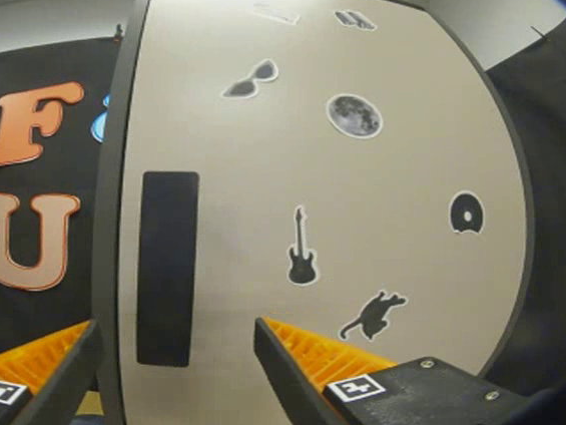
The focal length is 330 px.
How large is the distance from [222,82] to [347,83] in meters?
0.112

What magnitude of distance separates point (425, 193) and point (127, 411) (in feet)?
0.952

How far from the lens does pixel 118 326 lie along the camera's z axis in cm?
17.5

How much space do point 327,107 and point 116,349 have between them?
0.850 feet

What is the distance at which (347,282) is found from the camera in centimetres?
22.2

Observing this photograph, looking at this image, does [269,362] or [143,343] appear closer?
[269,362]

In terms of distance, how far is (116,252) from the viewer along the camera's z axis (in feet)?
0.616

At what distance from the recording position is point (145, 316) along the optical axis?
0.182 metres

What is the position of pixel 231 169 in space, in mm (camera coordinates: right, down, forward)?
(-35, -34, 221)

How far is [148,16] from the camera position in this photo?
25.1 centimetres

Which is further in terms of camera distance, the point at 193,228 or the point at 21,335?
the point at 21,335

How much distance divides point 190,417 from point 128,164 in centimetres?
21.3

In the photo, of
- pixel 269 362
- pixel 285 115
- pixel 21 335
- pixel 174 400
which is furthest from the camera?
pixel 21 335

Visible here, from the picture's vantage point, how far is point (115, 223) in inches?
7.54

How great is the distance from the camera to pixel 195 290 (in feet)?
0.640

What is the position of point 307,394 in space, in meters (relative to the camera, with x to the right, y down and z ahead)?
(0.013, 0.063, 0.085)

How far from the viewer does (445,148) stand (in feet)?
0.869
